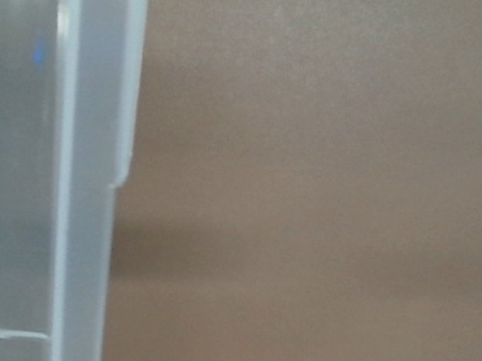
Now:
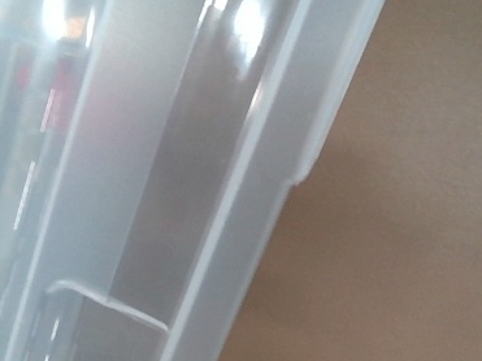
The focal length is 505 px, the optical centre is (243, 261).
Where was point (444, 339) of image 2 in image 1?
[151, 229]
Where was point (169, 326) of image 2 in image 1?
moved
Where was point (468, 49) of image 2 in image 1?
out of view
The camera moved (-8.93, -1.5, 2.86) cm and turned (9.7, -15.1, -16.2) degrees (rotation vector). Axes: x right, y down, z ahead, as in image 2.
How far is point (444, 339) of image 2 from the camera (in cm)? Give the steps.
Match in image 1: (151, 229)
Lens distortion: small
Without the rotation = (151, 229) rotated by (-9.7, 15.1, 16.2) degrees = (284, 308)
Shift in x = 284 - 444 = -160 px
Pixels from centre = 284 - 243 = 41 px
Depth = (focal length × move right - pixels from centre × move ahead) / shift = (505 × (-8.93) - 41 × 2.86) / (-160) = (-4509.65 - 117.26) / (-160) = -4626.91 / (-160) = 28.9 cm
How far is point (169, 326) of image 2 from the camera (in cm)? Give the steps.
Match in image 1: it moved, so can't triangulate
Estimated depth ≈ 15.5 cm
